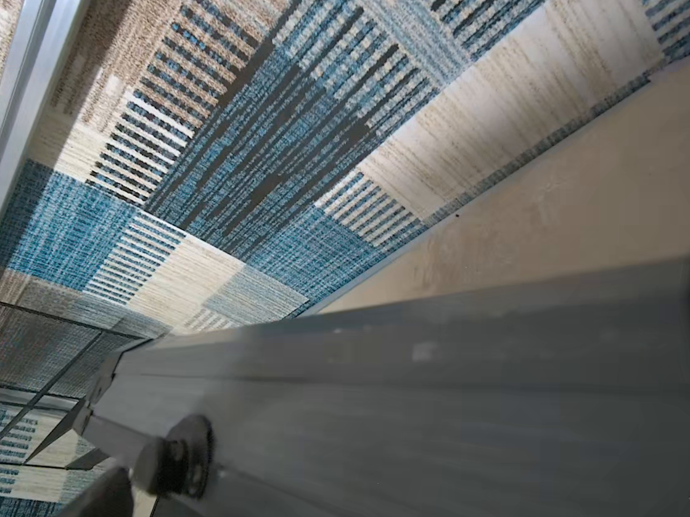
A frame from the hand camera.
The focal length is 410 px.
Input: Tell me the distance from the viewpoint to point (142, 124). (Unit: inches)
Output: It's about 15.5 inches away.
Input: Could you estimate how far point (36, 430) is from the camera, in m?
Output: It's 0.845 meters away.
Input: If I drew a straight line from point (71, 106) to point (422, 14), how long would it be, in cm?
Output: It comes to 31.9 centimeters.
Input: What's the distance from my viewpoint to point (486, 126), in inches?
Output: 15.7 inches, roughly.
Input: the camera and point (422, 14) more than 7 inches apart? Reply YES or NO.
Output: YES.
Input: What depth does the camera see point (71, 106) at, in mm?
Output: 375 millimeters, roughly.
